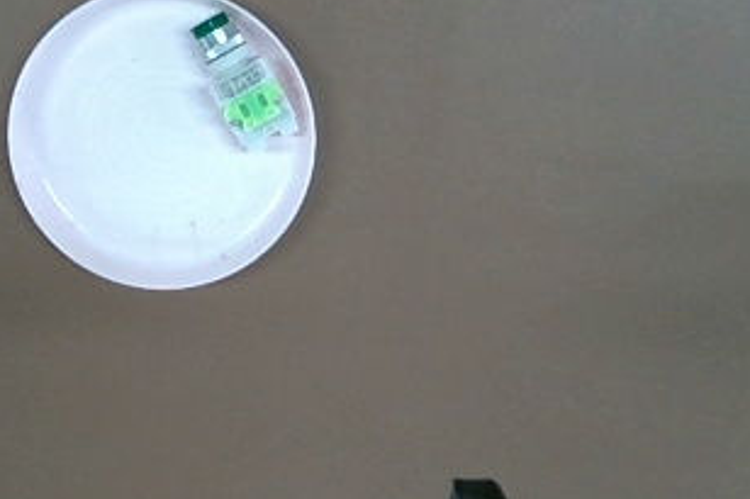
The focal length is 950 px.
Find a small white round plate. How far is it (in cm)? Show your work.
Location: (135, 174)
Endpoints: (8, 137), (315, 137)
Apparent size = 315 - 8 = 307 px
Actual size ≈ 18.6 cm
Depth = focal length × actual size / apparent size = 950 × 18.6 / 307 = 57.6 cm
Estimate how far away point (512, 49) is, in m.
0.568
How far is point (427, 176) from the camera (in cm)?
58.2
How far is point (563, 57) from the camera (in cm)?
56.8
